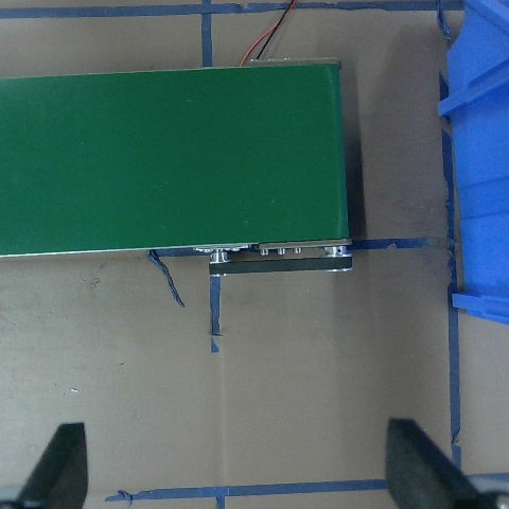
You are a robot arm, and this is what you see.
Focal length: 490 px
Is the blue plastic bin at <488, 105> sitting left or right of the fingertips? -> Right.
How far off is the blue plastic bin at <488, 105> from whoever took this picture? Measure in centimeters. -> About 42.2 cm.
